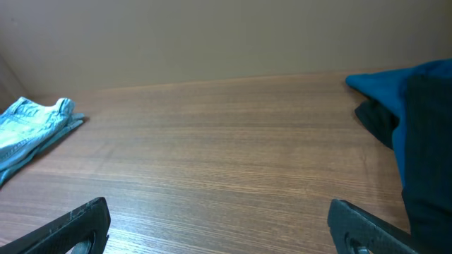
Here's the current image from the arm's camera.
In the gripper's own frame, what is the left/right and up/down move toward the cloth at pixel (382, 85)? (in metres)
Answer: 0.288 metres right, 0.034 metres down
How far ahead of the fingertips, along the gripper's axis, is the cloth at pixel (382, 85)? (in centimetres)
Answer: 34.0 centimetres
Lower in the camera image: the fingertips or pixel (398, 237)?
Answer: pixel (398, 237)
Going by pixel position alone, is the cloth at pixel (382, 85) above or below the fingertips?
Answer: above
